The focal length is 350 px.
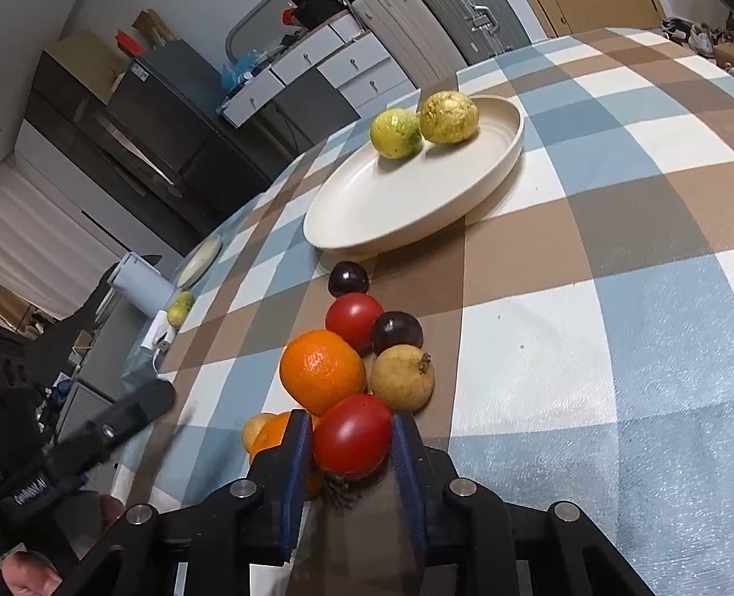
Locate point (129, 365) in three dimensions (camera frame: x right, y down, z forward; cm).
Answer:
(-84.3, 22.0, 101.7)

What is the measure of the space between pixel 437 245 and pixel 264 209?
415mm

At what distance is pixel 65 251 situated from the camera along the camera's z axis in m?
2.659

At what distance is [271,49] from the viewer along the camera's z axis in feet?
6.518

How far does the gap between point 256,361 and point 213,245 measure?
0.885 m

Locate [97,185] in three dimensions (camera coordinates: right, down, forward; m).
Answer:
(-2.676, -1.244, 2.624)

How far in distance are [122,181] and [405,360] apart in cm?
357.5

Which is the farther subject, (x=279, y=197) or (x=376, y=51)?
(x=376, y=51)

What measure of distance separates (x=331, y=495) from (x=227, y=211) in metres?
3.006

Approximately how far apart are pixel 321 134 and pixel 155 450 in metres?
2.805

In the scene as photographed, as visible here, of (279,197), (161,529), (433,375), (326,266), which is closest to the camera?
(161,529)

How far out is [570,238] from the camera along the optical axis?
162 mm

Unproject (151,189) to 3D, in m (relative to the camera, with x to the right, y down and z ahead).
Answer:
(-1.958, -1.069, 2.681)

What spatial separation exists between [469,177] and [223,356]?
26.9 centimetres

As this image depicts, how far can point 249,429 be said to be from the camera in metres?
0.172

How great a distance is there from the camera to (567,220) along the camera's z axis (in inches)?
6.71

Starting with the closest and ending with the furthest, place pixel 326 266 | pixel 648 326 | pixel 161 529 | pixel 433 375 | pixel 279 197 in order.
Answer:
pixel 161 529
pixel 648 326
pixel 433 375
pixel 326 266
pixel 279 197

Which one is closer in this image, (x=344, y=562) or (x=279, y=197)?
(x=344, y=562)

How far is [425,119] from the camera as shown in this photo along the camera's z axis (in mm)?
281

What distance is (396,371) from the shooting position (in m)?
0.143

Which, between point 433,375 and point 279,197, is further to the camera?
point 279,197

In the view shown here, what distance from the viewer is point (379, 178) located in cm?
34.2

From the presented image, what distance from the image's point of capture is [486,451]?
121 mm
